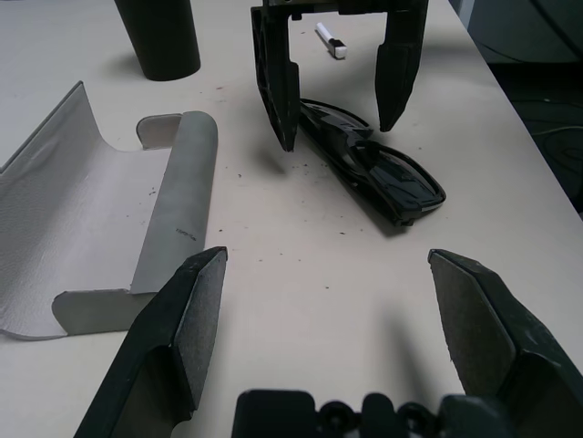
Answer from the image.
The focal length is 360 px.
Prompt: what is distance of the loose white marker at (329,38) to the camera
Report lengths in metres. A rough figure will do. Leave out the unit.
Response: 0.40

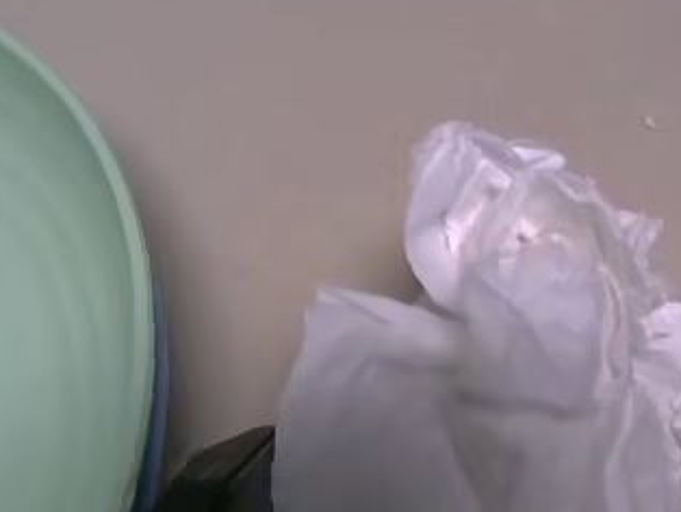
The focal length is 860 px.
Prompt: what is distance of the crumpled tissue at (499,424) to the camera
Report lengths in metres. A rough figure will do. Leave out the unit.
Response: 0.10

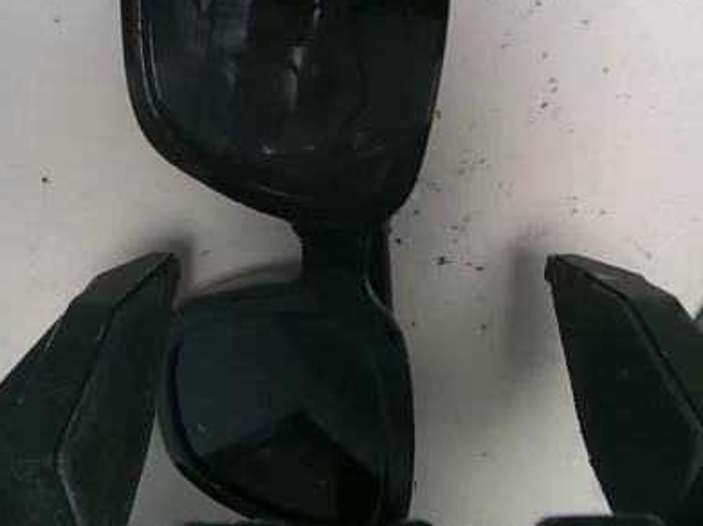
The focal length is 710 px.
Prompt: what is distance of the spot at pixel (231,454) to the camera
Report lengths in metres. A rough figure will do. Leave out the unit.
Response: 0.15

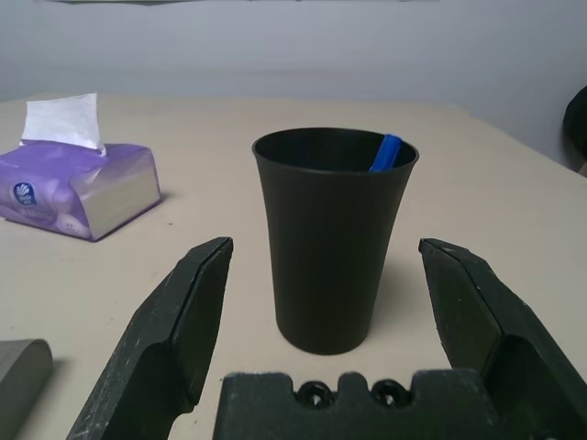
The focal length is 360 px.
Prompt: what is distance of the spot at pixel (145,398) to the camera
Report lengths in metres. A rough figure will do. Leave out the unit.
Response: 0.07

